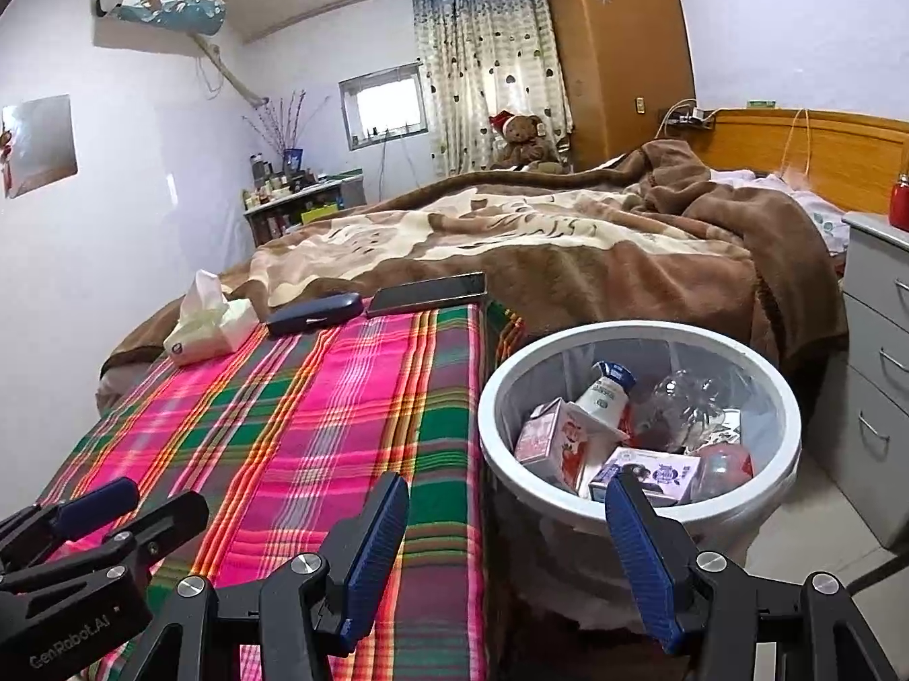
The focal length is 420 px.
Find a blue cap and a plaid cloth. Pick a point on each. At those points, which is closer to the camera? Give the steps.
Blue cap: at (607, 368), depth ≈ 35.6 cm
Plaid cloth: at (286, 432), depth ≈ 31.7 cm
Comparison: 31.7 < 35.6
Answer: plaid cloth
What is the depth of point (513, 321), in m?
0.58
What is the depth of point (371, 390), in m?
0.36
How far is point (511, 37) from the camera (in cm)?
202.0
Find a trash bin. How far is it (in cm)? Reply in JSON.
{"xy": [559, 538], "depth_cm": 23.3}
